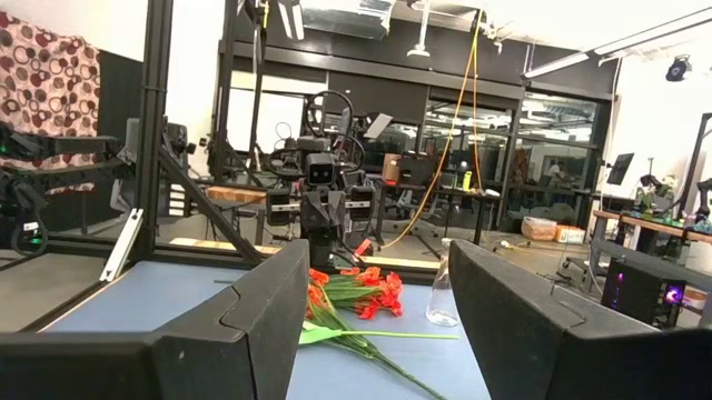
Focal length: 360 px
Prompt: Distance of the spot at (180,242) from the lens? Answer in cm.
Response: I'd estimate 80.8 cm.

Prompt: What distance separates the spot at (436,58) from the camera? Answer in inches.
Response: Depth: 189.7 in.

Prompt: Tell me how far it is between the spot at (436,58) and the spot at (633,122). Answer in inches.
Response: I get 110.9 in.

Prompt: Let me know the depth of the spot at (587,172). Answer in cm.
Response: Estimated at 519.6 cm.

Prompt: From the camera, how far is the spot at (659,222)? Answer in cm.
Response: Close to 287.6 cm.

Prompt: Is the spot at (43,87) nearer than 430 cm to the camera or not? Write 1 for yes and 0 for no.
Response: 1

